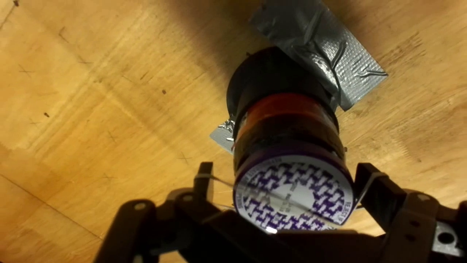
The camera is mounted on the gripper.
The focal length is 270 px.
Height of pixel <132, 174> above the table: 0.000 meters.
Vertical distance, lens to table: 0.244 meters.
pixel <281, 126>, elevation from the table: 0.100 meters.
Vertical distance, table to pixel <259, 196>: 0.130 meters.
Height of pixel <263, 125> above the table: 0.095 meters.
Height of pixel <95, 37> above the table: 0.000 meters.
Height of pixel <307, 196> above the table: 0.130 meters.
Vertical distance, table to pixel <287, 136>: 0.108 meters.
